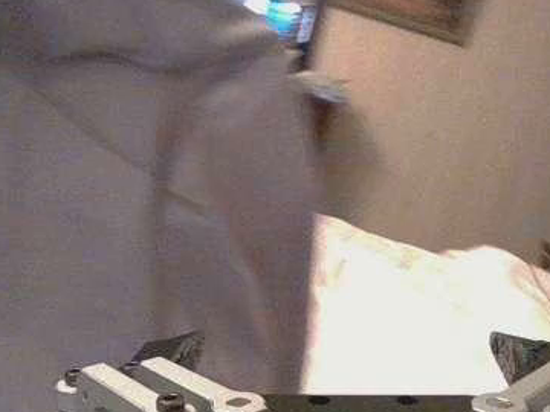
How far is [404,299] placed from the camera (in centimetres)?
116.0

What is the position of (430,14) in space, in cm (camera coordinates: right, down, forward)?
(89.9, -111.2, 340.2)

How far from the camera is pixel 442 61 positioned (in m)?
3.444

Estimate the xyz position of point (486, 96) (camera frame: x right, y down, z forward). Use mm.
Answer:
(1247, -644, 3439)

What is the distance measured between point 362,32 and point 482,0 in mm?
704

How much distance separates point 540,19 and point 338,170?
1.457 meters

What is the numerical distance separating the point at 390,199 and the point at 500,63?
1.025 metres

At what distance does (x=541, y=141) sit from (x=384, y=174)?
0.951 metres

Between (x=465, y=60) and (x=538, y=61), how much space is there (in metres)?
0.422

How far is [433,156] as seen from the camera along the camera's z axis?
355.0cm

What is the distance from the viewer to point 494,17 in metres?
3.354

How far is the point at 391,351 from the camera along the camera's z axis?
877 mm

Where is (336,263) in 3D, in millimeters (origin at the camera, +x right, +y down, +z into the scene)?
(135, 124, 1288)

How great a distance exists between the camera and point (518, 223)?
3.541 meters

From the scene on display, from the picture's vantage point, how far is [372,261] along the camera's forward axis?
1390mm

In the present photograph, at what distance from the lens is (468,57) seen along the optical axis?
3416 millimetres

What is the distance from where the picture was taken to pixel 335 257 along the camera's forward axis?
1338mm
